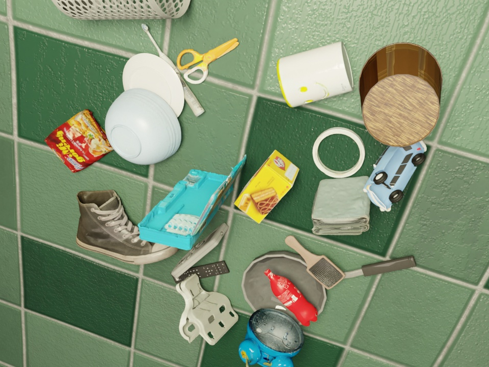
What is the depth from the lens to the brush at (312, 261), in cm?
89.6
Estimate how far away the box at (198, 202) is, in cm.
81.8
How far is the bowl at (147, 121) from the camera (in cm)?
87.1
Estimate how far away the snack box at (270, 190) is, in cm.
86.1
